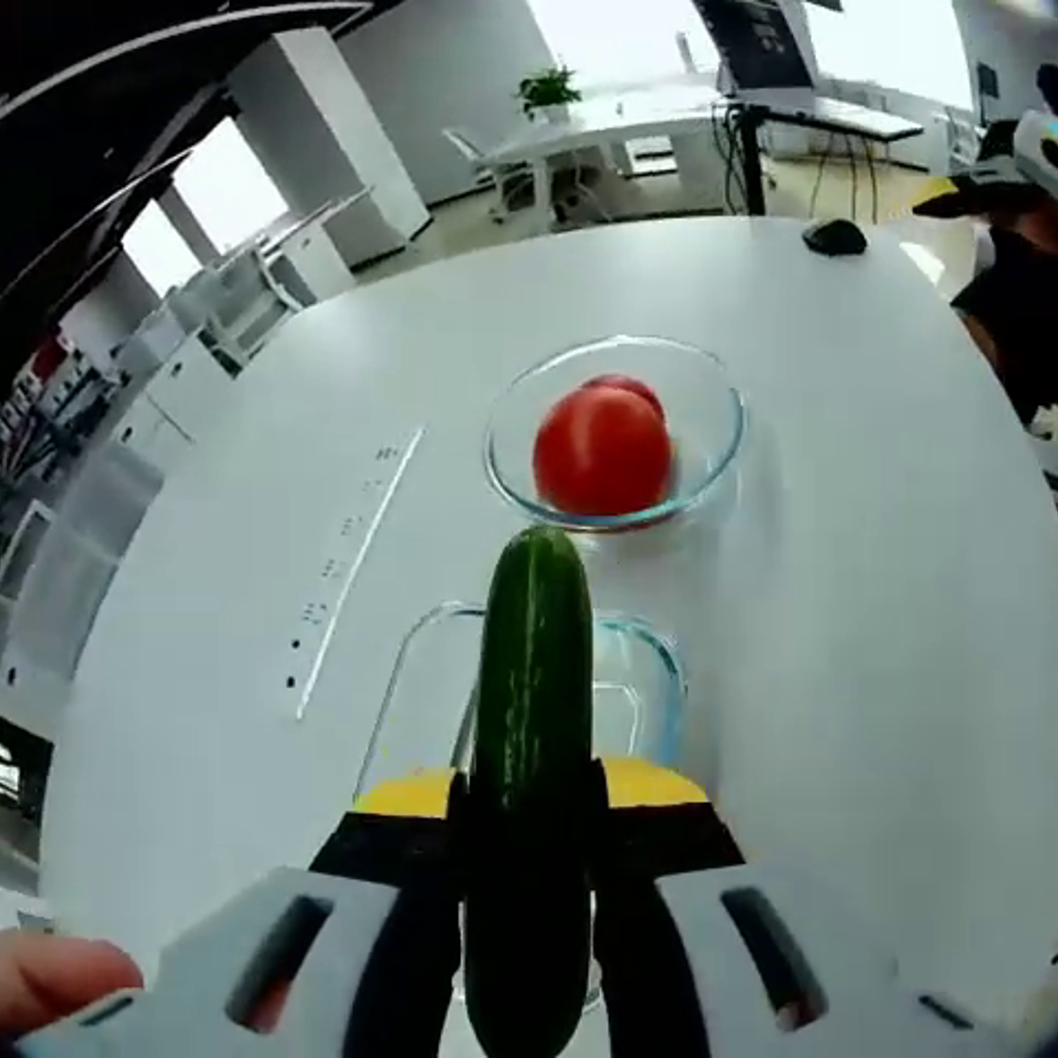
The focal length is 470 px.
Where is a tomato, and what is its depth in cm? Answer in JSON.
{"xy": [602, 461], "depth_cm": 22.7}
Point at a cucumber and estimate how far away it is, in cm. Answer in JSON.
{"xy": [527, 882], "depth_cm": 8.0}
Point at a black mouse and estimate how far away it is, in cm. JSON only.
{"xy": [832, 236], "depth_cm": 39.1}
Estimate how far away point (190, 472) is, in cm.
63.3
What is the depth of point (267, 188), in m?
3.07
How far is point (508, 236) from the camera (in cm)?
257.2
